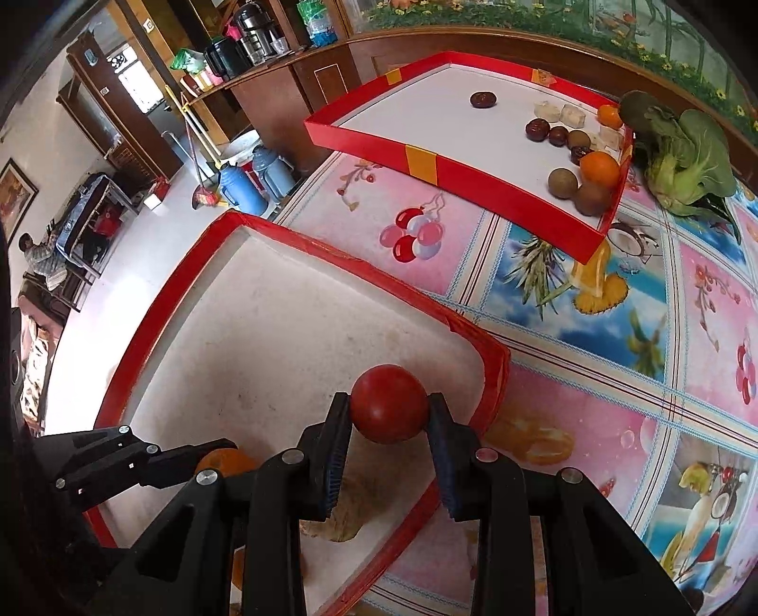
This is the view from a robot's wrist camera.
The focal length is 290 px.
Of the fruit-print tablecloth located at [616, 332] and the red tomato, the one in front from the camera's view is the red tomato.
Measured across, the red tomato comes to 0.03 metres.
